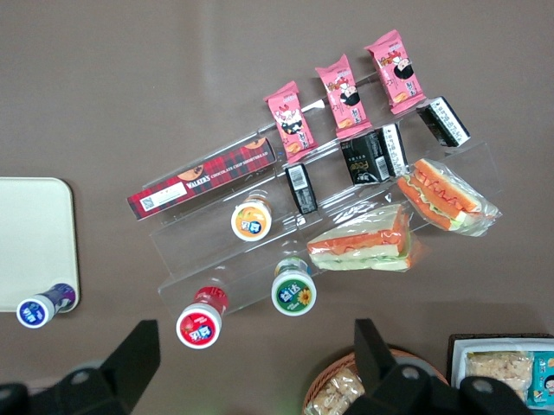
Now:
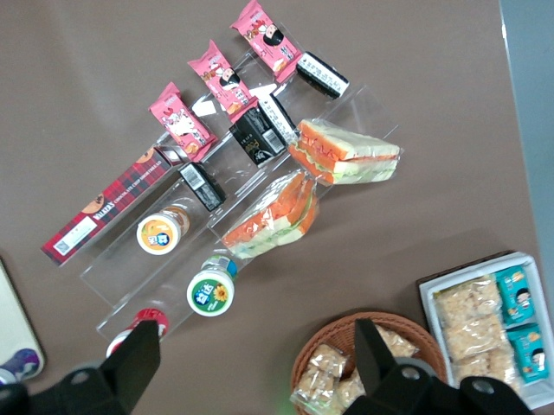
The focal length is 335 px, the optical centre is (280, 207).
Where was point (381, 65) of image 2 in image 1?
[485, 124]
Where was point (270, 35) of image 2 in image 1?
[401, 68]
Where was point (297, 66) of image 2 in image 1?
[424, 105]
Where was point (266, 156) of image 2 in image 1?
[370, 180]
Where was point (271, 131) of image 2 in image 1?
[382, 158]
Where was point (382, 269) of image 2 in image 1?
[422, 314]
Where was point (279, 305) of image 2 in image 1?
[315, 318]
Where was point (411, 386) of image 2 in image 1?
on the gripper
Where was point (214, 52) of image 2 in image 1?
[344, 67]
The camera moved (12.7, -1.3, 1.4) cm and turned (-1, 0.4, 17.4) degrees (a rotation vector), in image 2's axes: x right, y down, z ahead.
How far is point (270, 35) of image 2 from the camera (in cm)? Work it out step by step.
Same point in image 1: (401, 68)
Lens distortion: small
Without the rotation = (401, 68) rotated by (1, -0.4, -17.4) degrees = (351, 32)
Parallax in x = 351 - 270 = 81 px
Pixels from centre = 351 - 280 = 71 px
Depth = (focal length * move right - pixels from centre * move ahead) / parallax = (335 * 12.7 - 71 * 1.4) / 81 = (4254.5 - 99.4) / 81 = 4155.1 / 81 = 51.3 cm
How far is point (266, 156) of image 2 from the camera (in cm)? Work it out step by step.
Same point in image 1: (370, 180)
Lens distortion: small
Without the rotation = (370, 180) rotated by (1, -0.4, -17.4) degrees = (355, 149)
Parallax in x = 355 - 266 = 89 px
Pixels from centre = 355 - 280 = 75 px
Depth = (focal length * move right - pixels from centre * move ahead) / parallax = (335 * 12.7 - 75 * 1.4) / 89 = (4254.5 - 105) / 89 = 4149.5 / 89 = 46.6 cm
